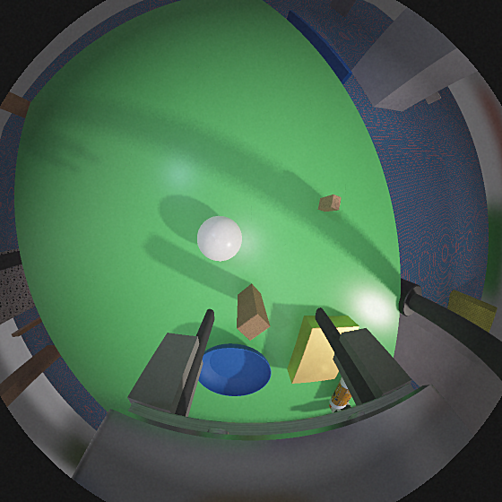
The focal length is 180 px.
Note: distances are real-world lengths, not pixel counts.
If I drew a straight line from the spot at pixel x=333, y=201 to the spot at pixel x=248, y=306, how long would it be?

~197 millimeters

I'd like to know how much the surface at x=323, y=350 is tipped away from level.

~0°

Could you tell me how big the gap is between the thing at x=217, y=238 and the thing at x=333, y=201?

~139 millimeters

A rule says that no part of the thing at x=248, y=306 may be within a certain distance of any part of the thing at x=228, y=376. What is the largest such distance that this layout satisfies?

~70 millimeters

